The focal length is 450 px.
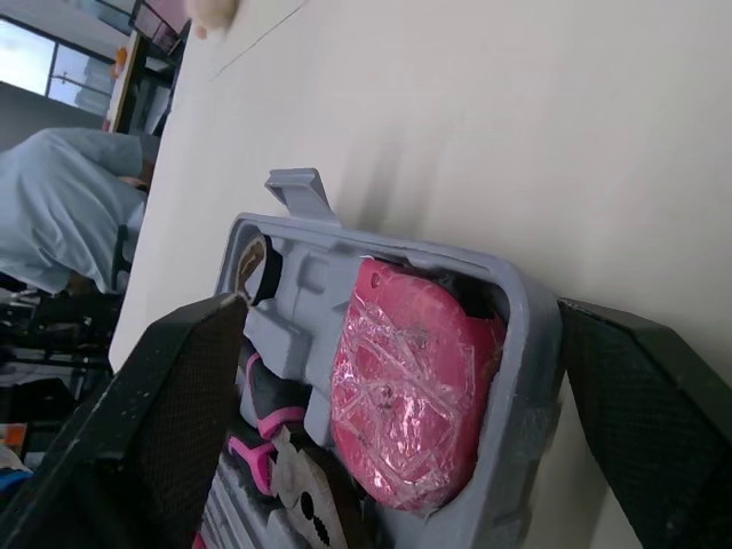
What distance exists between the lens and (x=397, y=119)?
0.165 metres

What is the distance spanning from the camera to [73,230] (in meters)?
1.056

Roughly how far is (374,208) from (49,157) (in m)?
1.172

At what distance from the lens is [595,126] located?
101 millimetres

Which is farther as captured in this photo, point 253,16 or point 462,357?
point 253,16

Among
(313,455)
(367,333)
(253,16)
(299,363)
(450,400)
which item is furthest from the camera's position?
(253,16)

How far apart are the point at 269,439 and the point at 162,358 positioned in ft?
0.405

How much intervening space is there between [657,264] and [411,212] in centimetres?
8.0

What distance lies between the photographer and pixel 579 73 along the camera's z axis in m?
0.107

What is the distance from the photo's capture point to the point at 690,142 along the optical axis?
8.5 centimetres

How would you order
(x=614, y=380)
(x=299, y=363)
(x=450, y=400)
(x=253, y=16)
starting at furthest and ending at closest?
(x=253, y=16)
(x=299, y=363)
(x=450, y=400)
(x=614, y=380)

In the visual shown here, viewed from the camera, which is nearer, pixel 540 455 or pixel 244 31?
pixel 540 455

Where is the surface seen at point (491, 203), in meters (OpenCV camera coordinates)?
(0.034, -0.020, 0.121)

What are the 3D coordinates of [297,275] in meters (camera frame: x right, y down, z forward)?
(-0.030, -0.001, 0.194)

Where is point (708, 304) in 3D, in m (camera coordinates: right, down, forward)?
(0.058, 0.005, 0.076)

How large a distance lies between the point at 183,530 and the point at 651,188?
4.07 inches

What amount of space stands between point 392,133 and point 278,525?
146mm

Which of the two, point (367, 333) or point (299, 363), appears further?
point (299, 363)

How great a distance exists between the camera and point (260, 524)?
0.556 ft

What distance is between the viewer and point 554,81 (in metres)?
0.112

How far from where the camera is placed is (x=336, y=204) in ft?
0.631

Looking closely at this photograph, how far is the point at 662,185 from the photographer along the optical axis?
8.7 cm

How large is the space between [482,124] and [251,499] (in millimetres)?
164
